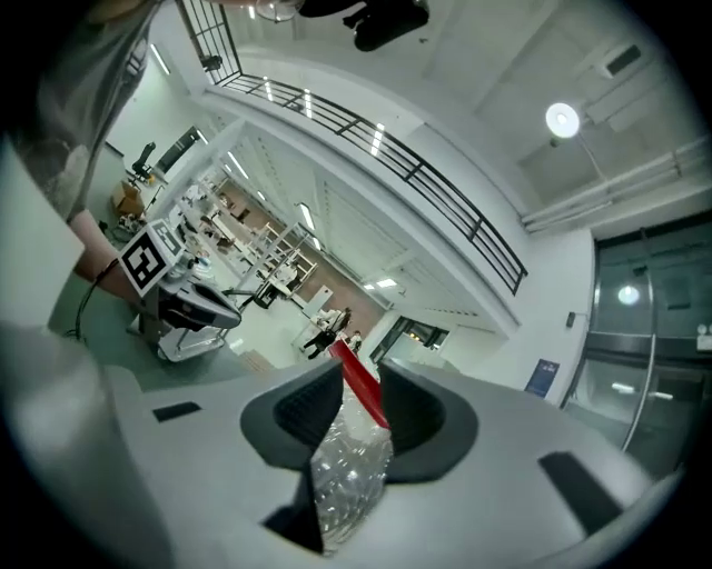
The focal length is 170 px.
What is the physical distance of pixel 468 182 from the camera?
2.498 m

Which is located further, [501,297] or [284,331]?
[284,331]

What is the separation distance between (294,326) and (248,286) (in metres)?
1.921

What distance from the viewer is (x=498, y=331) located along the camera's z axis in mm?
2075

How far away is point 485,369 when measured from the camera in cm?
200.2

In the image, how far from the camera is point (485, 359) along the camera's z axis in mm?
2124

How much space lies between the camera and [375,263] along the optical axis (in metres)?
4.460

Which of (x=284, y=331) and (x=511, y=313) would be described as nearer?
(x=511, y=313)

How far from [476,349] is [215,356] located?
11.860 ft

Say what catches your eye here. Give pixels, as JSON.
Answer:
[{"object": "jug", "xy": [350, 468]}]

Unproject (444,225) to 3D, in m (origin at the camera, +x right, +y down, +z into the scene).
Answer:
(1.021, -0.648, 1.842)

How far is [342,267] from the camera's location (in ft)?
22.977

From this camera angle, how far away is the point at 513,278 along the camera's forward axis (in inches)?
90.01

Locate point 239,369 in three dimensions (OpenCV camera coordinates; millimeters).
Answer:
(-1211, 920, 1364)

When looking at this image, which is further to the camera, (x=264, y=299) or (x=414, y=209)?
(x=264, y=299)

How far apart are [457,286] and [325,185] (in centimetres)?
268.0

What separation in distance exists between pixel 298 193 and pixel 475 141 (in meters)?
4.123

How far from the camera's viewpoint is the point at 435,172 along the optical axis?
2218mm
